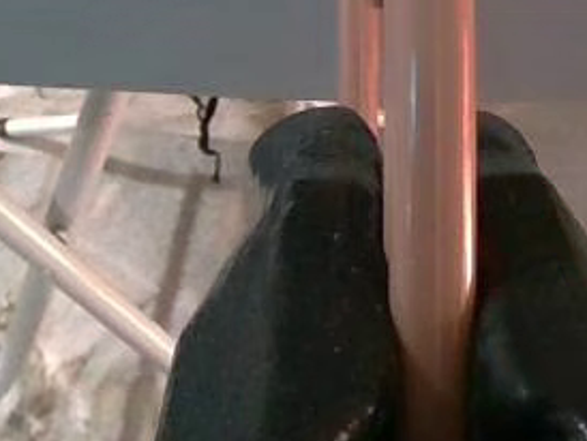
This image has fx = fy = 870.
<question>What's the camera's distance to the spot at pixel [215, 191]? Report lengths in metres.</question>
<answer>1.088 metres</answer>
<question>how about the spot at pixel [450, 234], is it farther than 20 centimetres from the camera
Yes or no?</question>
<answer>No</answer>
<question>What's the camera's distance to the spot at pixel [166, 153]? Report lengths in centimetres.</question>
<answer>113.6 centimetres</answer>
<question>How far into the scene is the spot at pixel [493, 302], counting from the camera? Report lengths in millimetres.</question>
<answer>61 millimetres</answer>
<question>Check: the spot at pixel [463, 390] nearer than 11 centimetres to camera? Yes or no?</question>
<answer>Yes</answer>
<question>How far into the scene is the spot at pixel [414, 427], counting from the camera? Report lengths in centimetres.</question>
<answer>6.3 centimetres</answer>
